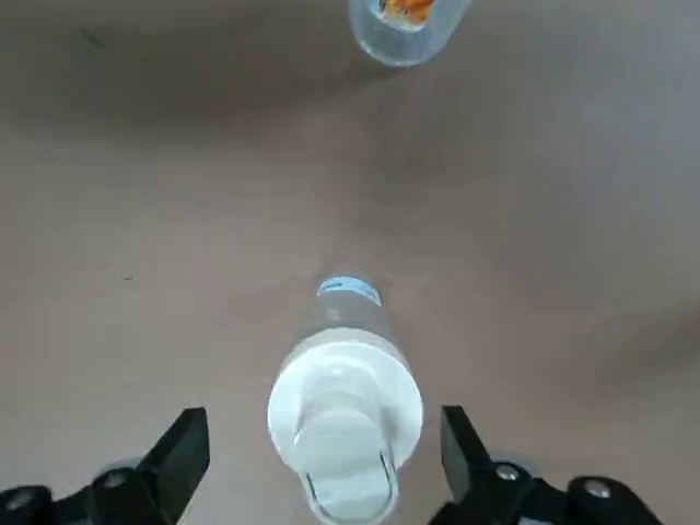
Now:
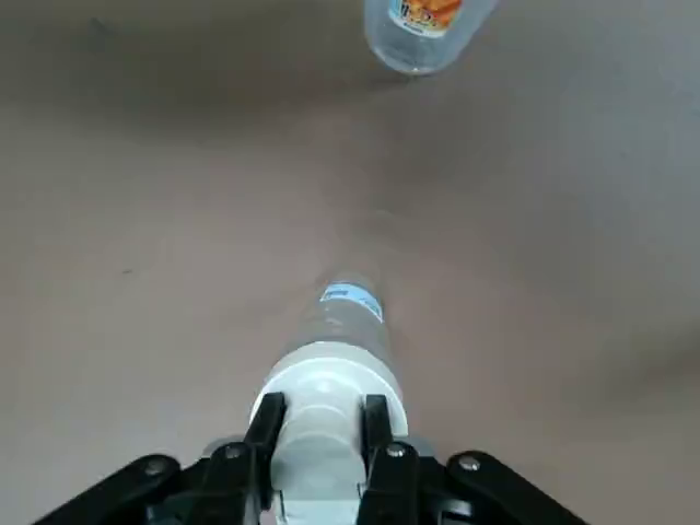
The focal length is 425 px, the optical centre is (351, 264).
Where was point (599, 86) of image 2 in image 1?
[585, 73]
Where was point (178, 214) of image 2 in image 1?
[176, 215]
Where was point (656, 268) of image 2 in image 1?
[648, 250]
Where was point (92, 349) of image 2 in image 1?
[97, 350]
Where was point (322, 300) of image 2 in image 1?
[319, 293]
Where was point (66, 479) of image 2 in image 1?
[77, 479]
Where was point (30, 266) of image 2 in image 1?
[33, 271]
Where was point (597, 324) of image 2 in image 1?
[592, 307]
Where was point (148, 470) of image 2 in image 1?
on the gripper
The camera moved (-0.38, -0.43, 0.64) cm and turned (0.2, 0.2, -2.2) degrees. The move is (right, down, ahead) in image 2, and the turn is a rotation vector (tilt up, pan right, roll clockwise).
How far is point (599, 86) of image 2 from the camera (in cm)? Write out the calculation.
Same point in image 1: (585, 73)
Lens distortion: small
With the camera's turn undone = (585, 73) rotated by (-0.2, -0.2, 2.2) degrees = (590, 84)
Shift in x = 590 − 599 = -9 px, too small to triangulate
Depth by eye ≈ 35.0 cm
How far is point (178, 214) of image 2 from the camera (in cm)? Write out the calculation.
Same point in image 1: (176, 215)
Lens distortion: small
With the camera's turn undone = (176, 215) rotated by (-0.2, -0.2, 2.2) degrees = (176, 210)
Shift in y = 210 − 214 = -4 px, too small to triangulate
Depth by eye ≈ 36.2 cm
